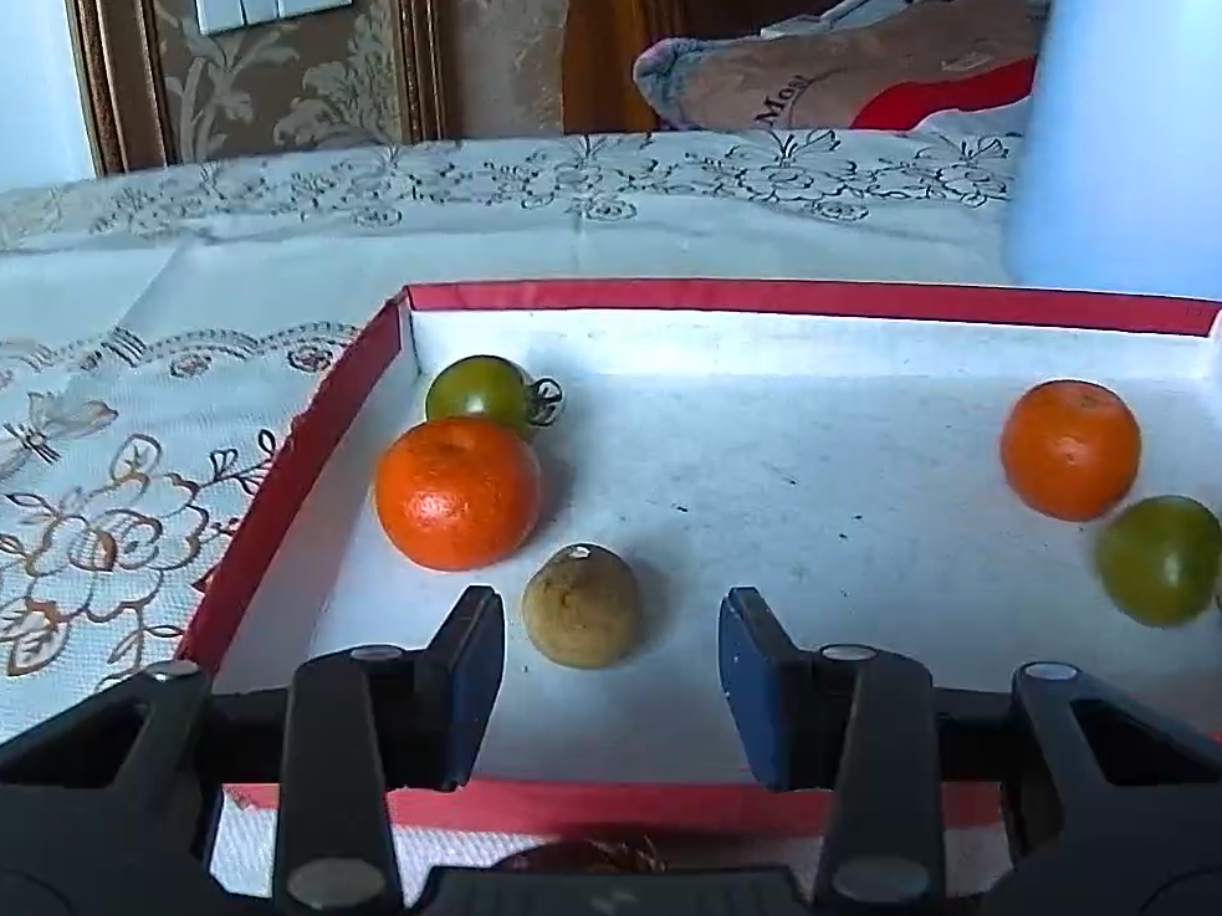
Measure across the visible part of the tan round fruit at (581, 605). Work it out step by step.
Actual size ≈ 2.9 cm
Opposite edges: (581, 543), (581, 668)
Size in the image = 668 − 543 = 125 px
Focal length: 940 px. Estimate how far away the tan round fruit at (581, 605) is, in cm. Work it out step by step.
Depth = focal length × actual size / size in the image = 940 × 2.9 / 125 = 21.8 cm
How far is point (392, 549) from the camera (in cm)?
25.4
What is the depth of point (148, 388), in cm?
33.6
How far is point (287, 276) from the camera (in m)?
0.413
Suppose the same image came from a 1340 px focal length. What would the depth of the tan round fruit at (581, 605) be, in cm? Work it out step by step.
Depth = focal length × actual size / size in the image = 1340 × 2.9 / 125 = 31.1 cm
